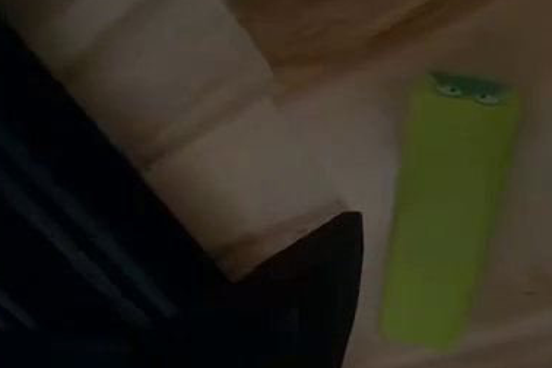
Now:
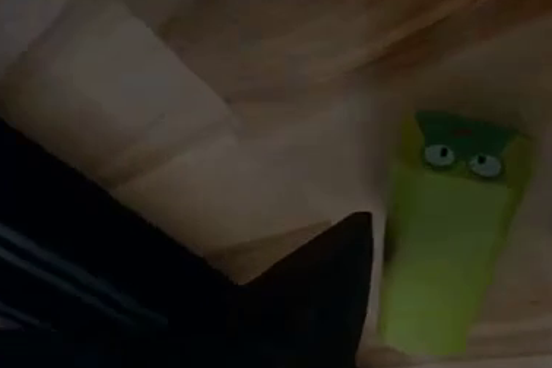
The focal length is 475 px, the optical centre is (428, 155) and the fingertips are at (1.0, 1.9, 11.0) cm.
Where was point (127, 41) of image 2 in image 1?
[201, 12]
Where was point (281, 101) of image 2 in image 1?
[318, 65]
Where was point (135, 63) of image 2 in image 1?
[202, 32]
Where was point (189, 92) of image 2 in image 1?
[241, 59]
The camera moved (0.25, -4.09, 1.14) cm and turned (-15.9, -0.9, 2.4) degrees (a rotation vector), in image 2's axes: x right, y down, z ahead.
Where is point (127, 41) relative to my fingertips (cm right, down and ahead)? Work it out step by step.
Same point in image 1: (201, 12)
Lens distortion: small
Corrected for the turn = (201, 12) rotated by (15.9, 0.9, -2.4) degrees = (171, -136)
Parallax in y = -136 - 41 = -177 px
Pixels from centre = -136 - 155 = -291 px
Depth = (focal length * move down - pixels from centre * move ahead) / parallax = (475 * (-4.09) - (-291) * 1.14) / (-177) = (-1942.75 - (-331.74)) / (-177) = -1611.01 / (-177) = 9.1 cm
Right of the camera = (x - centre x) * depth / focal length = (127 - 428) * 9.1 / 475 = -5.8 cm
Down from the camera = (y - centre y) * depth / focal length = (41 - 155) * 9.1 / 475 = -2.2 cm
From the fingertips = (right, down, depth) - fingertips = (-5.8, -2.2, 9.1) - (1.0, 1.9, 11.0) = (-6.8, -4.1, -1.9) cm
Is that point where the fingertips would close? no
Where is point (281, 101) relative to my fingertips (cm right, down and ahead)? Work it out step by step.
Same point in image 1: (318, 65)
Lens distortion: small
Corrected for the turn = (318, 65) rotated by (15.9, 0.9, -2.4) degrees = (309, -77)
Parallax in y = -77 - 101 = -178 px
Pixels from centre = -77 - 155 = -232 px
Depth = (focal length * move down - pixels from centre * move ahead) / parallax = (475 * (-4.09) - (-232) * 1.14) / (-178) = (-1942.75 - (-264.48)) / (-178) = -1678.27 / (-178) = 9.4 cm
Right of the camera = (x - centre x) * depth / focal length = (281 - 428) * 9.4 / 475 = -2.9 cm
Down from the camera = (y - centre y) * depth / focal length = (101 - 155) * 9.4 / 475 = -1.1 cm
From the fingertips = (right, down, depth) - fingertips = (-2.9, -1.1, 9.4) - (1.0, 1.9, 11.0) = (-3.9, -3.0, -1.6) cm
Is that point where the fingertips would close? no
